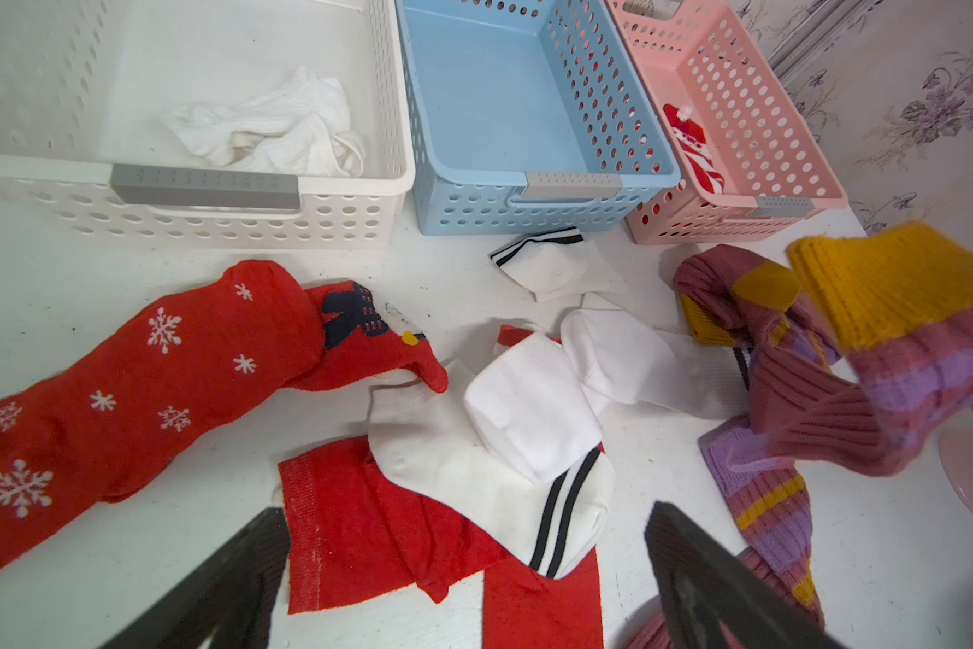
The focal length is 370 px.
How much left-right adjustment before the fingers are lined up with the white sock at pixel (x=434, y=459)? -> Left by 22 mm.
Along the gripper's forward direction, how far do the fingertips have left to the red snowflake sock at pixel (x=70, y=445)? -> Around 77 mm.
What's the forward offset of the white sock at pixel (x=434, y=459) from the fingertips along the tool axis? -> Around 105 mm.
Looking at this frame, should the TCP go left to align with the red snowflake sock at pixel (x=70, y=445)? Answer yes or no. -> Yes.
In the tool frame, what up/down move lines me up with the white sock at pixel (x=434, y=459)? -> Down by 90 mm.
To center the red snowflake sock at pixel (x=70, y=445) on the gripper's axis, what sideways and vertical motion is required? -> Left by 203 mm / down by 51 mm.
